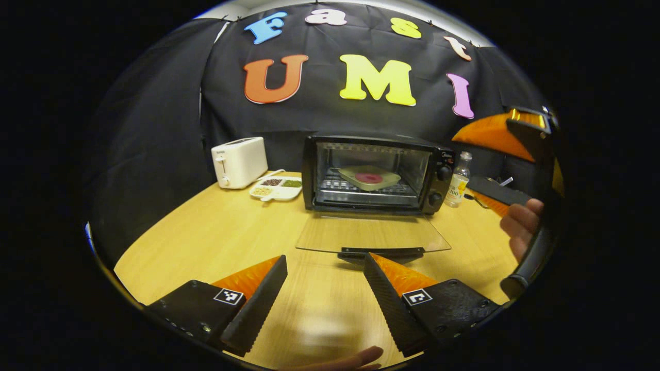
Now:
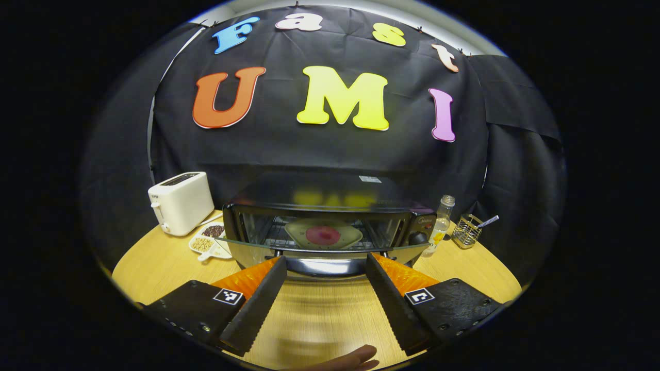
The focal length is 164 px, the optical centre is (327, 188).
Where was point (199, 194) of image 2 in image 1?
[257, 153]
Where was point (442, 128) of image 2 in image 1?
[461, 106]
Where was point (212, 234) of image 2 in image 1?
[270, 184]
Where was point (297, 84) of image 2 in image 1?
[336, 68]
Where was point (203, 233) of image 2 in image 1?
[261, 184]
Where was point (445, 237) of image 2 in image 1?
[468, 196]
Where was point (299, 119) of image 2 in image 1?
[342, 95]
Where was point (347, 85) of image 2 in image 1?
[378, 70]
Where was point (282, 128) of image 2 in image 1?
[327, 103]
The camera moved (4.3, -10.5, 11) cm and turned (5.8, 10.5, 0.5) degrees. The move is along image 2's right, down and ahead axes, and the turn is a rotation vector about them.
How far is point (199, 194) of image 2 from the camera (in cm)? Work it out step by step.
In image 1: (257, 153)
Lens distortion: too large to triangulate
Depth by eye ≈ 40.0 cm
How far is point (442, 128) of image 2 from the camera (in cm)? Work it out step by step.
In image 1: (461, 106)
Lens distortion: too large to triangulate
Depth by eye ≈ 52.5 cm
